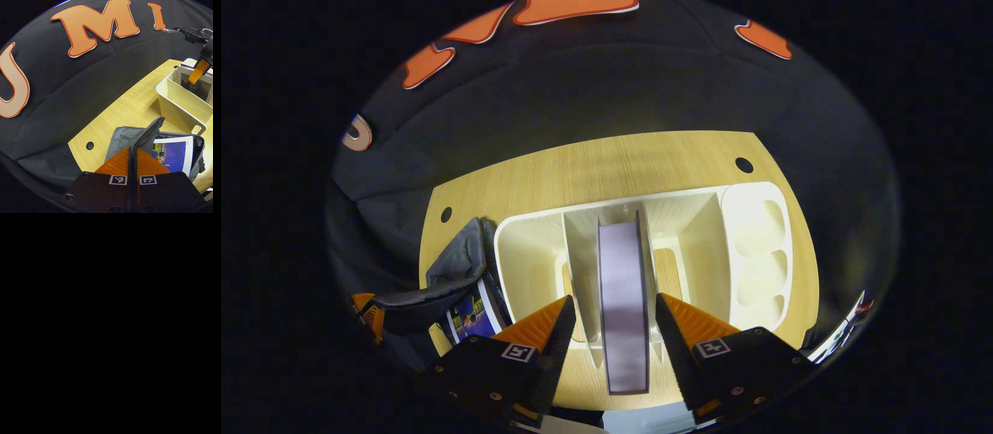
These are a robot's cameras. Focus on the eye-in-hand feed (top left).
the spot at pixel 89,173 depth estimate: 3 inches.
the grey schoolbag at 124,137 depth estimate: 17 inches.
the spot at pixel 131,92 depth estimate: 25 inches.
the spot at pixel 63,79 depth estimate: 15 inches.
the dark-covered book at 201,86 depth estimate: 9 inches.
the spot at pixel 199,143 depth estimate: 8 inches.
